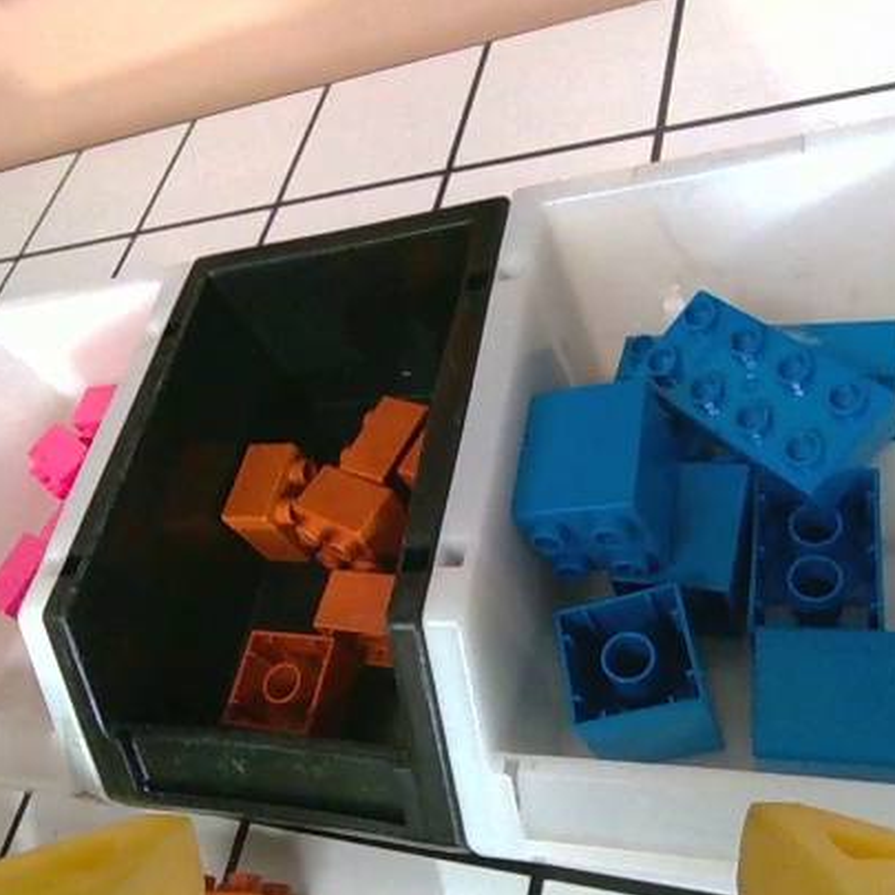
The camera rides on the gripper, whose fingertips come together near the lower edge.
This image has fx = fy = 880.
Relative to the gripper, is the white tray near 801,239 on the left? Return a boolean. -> False
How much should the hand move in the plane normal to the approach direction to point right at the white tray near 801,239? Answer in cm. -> 9.6cm right, 3.8cm up
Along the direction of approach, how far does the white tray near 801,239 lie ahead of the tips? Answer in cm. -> 18.4cm
